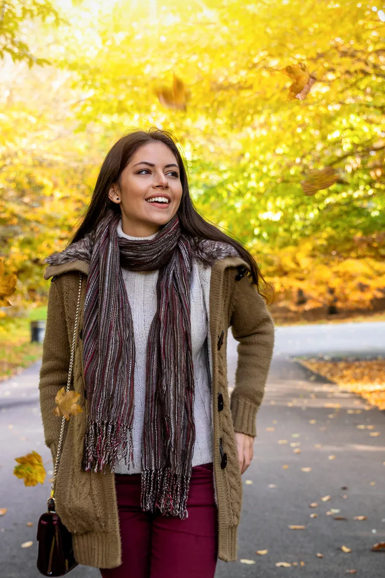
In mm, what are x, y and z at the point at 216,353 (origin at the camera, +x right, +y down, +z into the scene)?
(75, 200, 2486)

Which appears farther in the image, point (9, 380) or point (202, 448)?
point (9, 380)

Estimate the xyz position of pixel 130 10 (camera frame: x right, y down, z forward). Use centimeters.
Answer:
(-65, -291, 852)

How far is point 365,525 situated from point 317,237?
941 centimetres

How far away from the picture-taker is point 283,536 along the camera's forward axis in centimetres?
546

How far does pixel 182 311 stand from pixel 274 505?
4200 mm

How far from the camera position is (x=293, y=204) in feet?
33.8

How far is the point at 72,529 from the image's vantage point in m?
2.46

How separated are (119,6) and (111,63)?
719 millimetres

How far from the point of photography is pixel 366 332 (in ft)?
98.4

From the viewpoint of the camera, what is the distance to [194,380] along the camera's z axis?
2462 millimetres

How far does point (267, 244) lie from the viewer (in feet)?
43.4

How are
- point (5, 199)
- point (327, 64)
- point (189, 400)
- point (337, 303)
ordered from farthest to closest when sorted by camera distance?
point (337, 303)
point (5, 199)
point (327, 64)
point (189, 400)

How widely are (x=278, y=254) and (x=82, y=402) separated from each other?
15299 mm

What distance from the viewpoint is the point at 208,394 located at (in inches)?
99.9

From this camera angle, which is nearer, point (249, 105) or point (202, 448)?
point (202, 448)

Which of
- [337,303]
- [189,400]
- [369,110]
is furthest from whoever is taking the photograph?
[337,303]

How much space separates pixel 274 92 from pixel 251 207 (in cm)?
320

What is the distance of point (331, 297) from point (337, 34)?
102 feet

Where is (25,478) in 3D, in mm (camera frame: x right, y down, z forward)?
(-605, 688, 2881)

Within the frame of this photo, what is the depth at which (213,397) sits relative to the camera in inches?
97.5

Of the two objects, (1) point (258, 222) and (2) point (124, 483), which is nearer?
(2) point (124, 483)

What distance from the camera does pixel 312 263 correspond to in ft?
59.7
